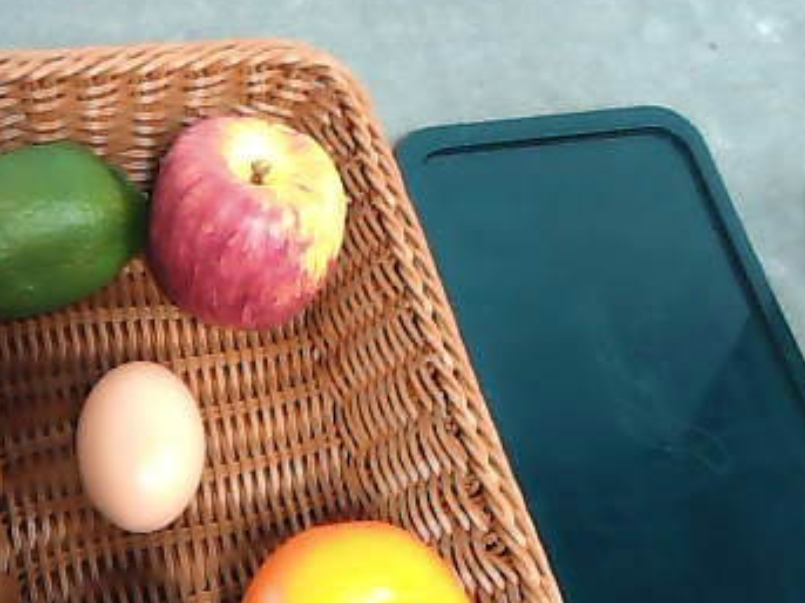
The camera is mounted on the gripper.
Query: Tell me how wide the red-yellow apple at (247, 198) is. Tell me briefly.
Result: Somewhere near 2.6 in.
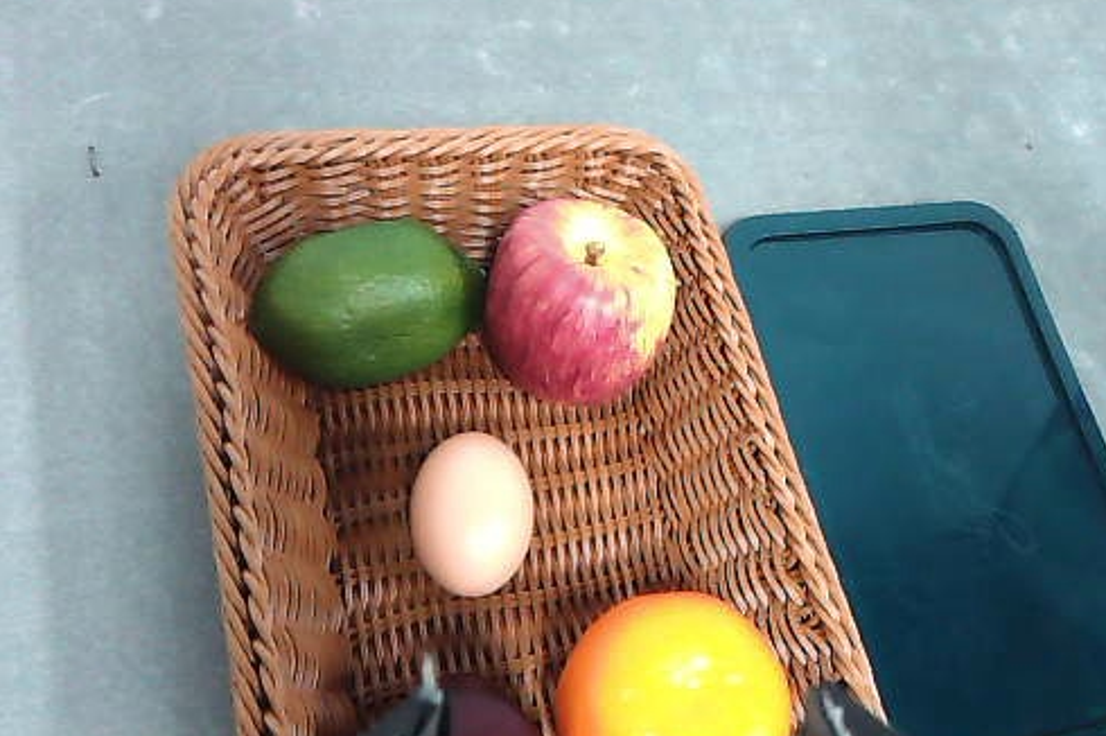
Query: Tell me how wide the green fruit is. Tell me briefly.
Result: Somewhere near 2.1 in.
